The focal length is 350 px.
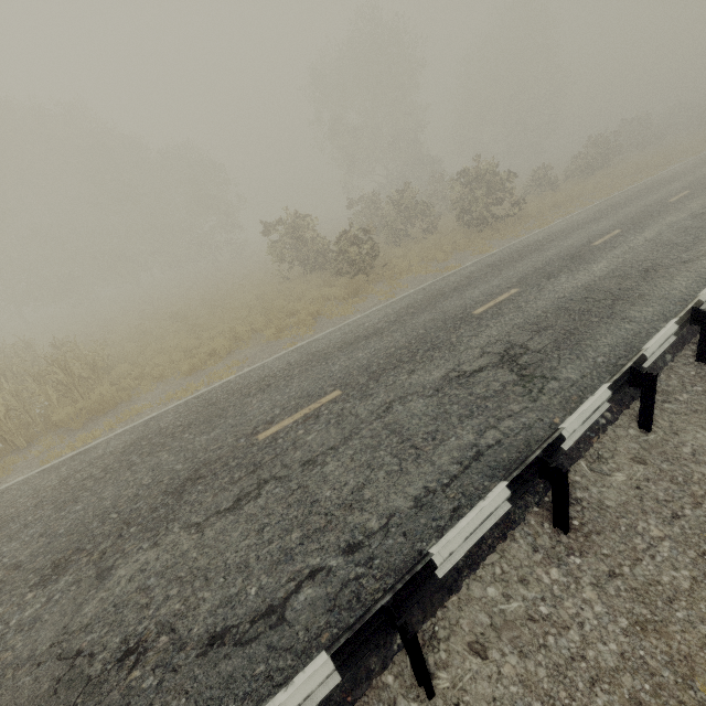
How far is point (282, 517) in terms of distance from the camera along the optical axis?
4492 mm

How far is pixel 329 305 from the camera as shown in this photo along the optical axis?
13328mm

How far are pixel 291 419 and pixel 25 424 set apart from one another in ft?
28.1

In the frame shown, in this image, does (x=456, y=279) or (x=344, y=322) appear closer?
(x=344, y=322)

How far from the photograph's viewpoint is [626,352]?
5910mm

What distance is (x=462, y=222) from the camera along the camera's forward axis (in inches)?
755

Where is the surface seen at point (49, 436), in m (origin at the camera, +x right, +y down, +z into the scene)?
(-8.06, 2.21, 9.36)

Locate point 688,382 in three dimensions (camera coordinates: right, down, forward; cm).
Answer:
(490, 43, 514)

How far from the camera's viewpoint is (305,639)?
127 inches

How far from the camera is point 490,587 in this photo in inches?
133

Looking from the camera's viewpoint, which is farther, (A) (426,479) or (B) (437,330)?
(B) (437,330)

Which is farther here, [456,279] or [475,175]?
[475,175]

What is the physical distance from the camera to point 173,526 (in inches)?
189

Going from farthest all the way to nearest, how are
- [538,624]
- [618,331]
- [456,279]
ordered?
[456,279], [618,331], [538,624]

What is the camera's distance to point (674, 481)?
3.88 metres

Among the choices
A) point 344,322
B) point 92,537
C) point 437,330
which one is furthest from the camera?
point 344,322

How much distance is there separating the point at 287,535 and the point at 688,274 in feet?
32.4
